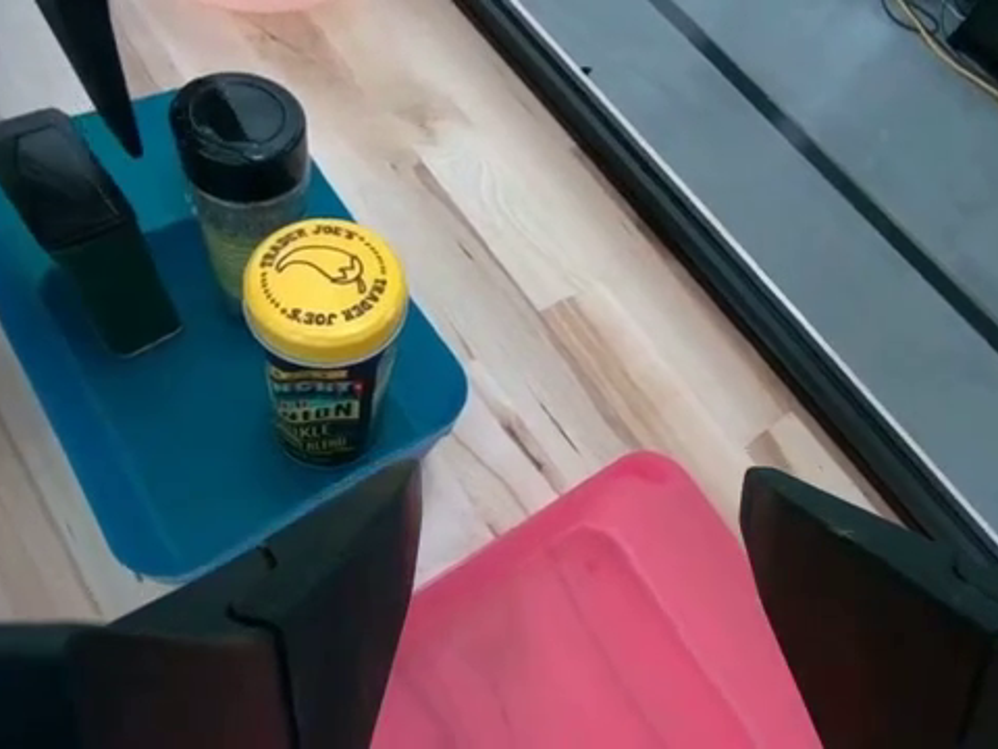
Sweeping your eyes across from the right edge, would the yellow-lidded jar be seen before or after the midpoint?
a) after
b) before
a
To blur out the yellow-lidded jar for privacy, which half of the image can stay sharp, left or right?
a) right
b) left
a
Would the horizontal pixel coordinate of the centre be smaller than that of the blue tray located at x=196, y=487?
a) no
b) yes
a
